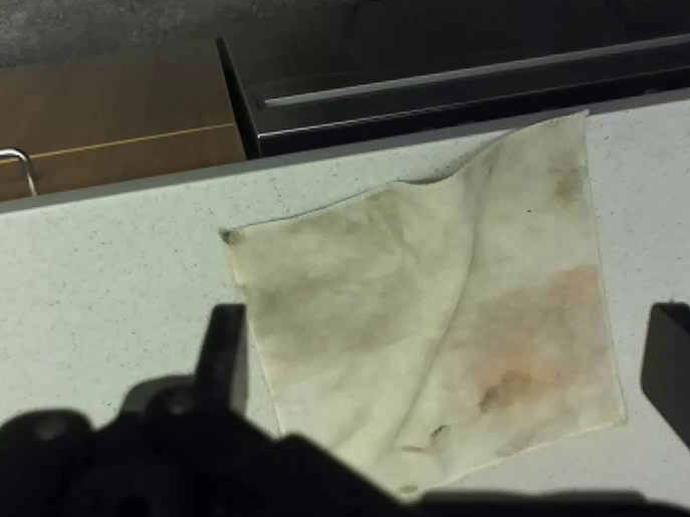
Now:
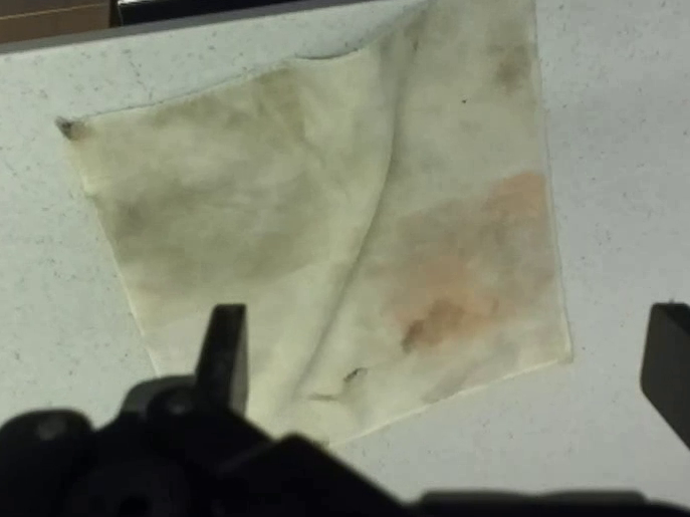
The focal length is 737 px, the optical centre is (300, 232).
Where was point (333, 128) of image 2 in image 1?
[427, 234]
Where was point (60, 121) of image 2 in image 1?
[221, 231]
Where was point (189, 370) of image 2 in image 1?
[306, 423]
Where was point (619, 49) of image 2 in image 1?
[655, 169]
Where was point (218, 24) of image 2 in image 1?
[340, 158]
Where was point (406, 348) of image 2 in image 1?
[482, 409]
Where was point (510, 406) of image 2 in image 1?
[573, 459]
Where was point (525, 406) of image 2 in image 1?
[586, 460]
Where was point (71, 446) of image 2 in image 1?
on the gripper
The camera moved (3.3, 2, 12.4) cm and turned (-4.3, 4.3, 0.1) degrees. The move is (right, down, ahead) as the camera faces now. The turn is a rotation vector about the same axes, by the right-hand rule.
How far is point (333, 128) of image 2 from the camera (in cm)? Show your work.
Match in image 1: (427, 234)
Lens distortion: small
Without the rotation = (427, 234) rotated by (4.3, -4.3, -0.1) degrees = (371, 179)
Shift in y = 179 - 128 = 51 px
Pixels from centre = 179 - 232 = -53 px
Depth = (focal length · move down - pixels from centre · move ahead) / shift = (737 · 2 - (-53) · 12.4) / 51 = (1474 - (-657.2)) / 51 = 2131.2 / 51 = 41.8 cm
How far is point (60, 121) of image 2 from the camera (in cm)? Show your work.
Match in image 1: (221, 231)
Lens distortion: small
Without the rotation = (221, 231) rotated by (4.3, -4.3, -0.1) degrees = (164, 175)
Shift in x = 164 - 60 = 104 px
Pixels from centre = 164 - 300 = -136 px
Depth = (focal length · move right - pixels from centre · move ahead) / shift = (737 · 3.3 - (-136) · 12.4) / 104 = (2432.1 - (-1686.4)) / 104 = 4118.5 / 104 = 39.6 cm
